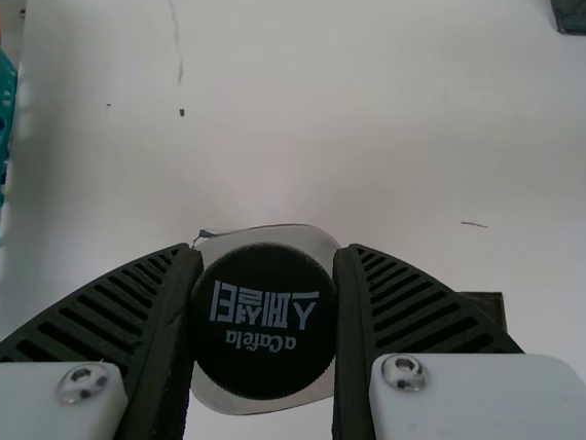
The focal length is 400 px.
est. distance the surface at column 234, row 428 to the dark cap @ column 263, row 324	0.215 m.
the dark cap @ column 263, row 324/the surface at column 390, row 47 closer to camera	The dark cap @ column 263, row 324.
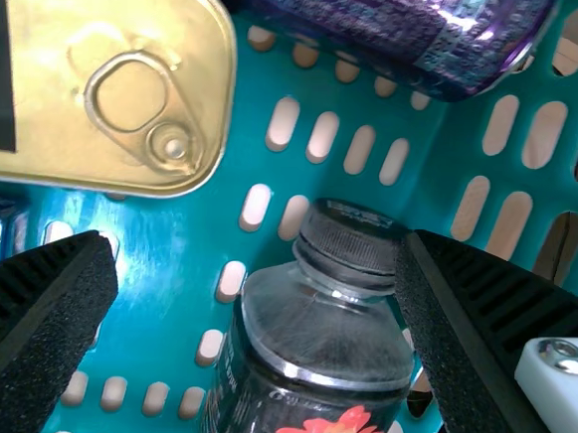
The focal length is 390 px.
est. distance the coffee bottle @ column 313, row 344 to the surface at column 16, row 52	0.115 m.
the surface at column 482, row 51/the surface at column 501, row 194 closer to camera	The surface at column 482, row 51.
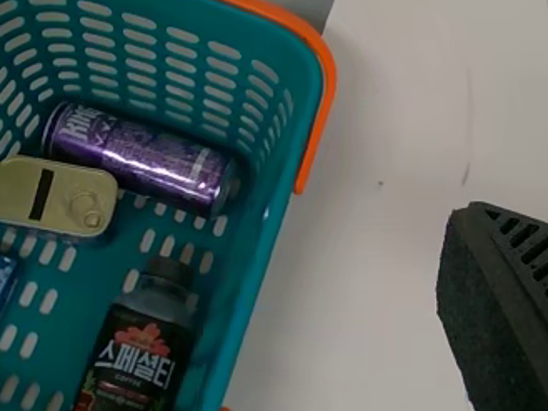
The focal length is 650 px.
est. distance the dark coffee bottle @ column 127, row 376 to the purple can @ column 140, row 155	0.173 m.
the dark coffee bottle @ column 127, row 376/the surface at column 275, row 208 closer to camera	The surface at column 275, row 208.
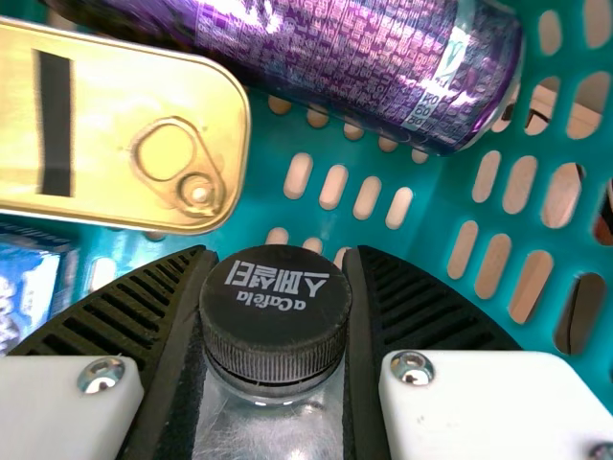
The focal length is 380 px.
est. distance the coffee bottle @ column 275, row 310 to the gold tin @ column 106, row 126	0.078 m.
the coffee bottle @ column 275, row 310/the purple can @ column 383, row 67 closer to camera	The coffee bottle.
